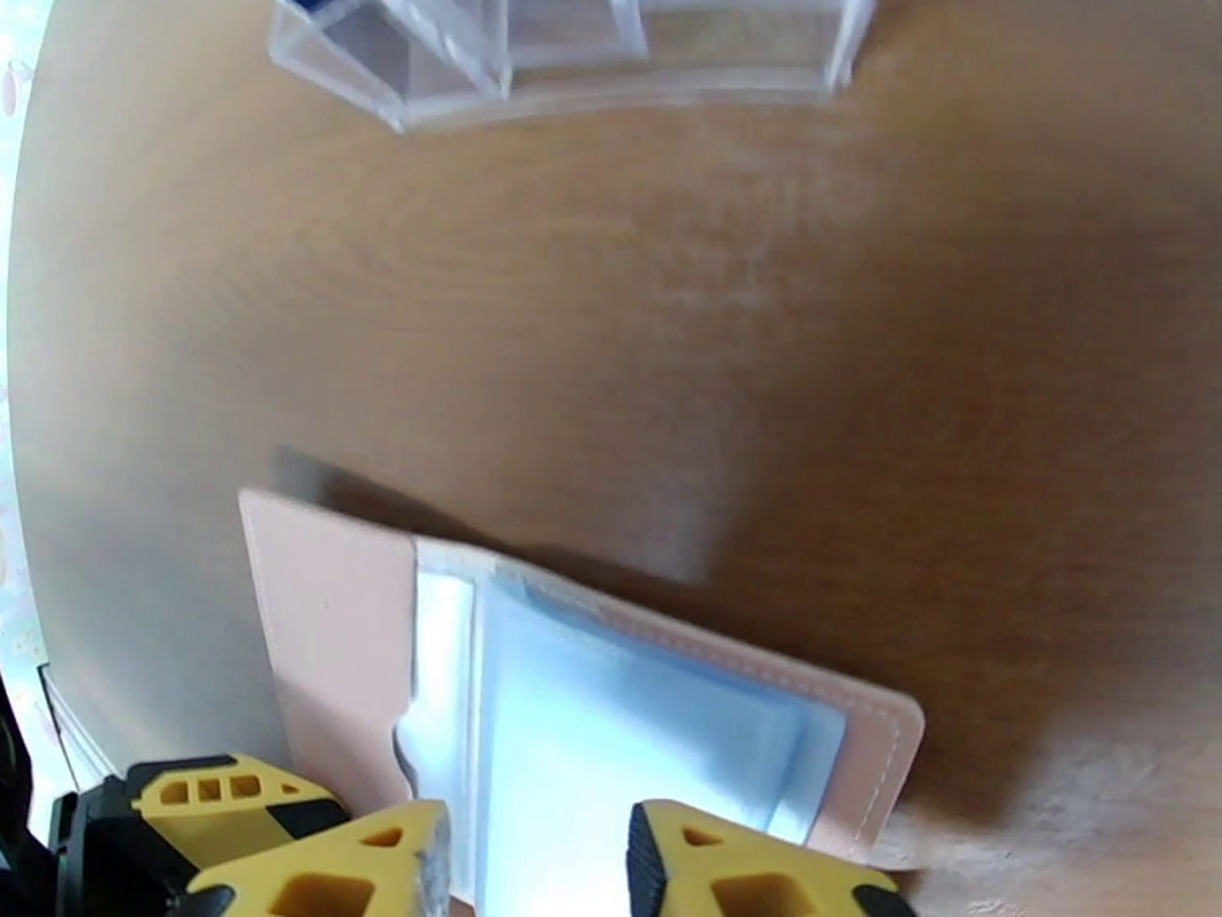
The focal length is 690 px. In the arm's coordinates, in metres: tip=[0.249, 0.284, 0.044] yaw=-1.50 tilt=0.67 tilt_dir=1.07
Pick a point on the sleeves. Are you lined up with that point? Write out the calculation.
Sleeves: at (610, 728)
Where the gripper would land, going straight down: (663, 730)
Error right in the image ≈ -0.010 m
Error up in the image ≈ -0.002 m
Image right, in the arm's axes = (cos(yaw), sin(yaw)) = (cos(-1.50), sin(-1.50)) = (0.071, -0.997)
Image up, in the arm's axes = (-sin(yaw), cos(yaw)) = (0.997, 0.071)
Move = error right * image right + error up * image up = -0.010 * (0.071, -0.997) + (-0.002) * (0.997, 0.071) = (-0.003, 0.010) m
New position = tip + move = (0.249, 0.284) + (-0.003, 0.010) = (0.246, 0.294) m
Length of the move = sqrt((-0.003)^2 + 0.010^2) = 0.010 m
Lined up (within 0.02 m)? 0.010 < 0.02, so yes
